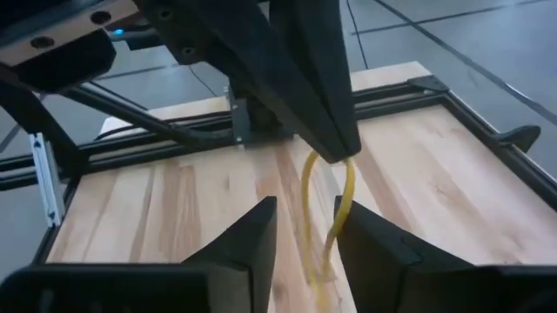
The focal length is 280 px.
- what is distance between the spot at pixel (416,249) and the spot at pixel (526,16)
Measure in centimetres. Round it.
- roughly 399 centimetres
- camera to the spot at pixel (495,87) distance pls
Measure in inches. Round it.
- About 82 inches from the camera.
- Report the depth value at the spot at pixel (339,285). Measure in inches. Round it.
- Estimated at 14 inches.
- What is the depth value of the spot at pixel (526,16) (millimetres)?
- 2843 millimetres.
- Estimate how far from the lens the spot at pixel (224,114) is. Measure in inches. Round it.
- Its depth is about 24 inches.
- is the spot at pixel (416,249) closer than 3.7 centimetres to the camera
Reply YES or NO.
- NO
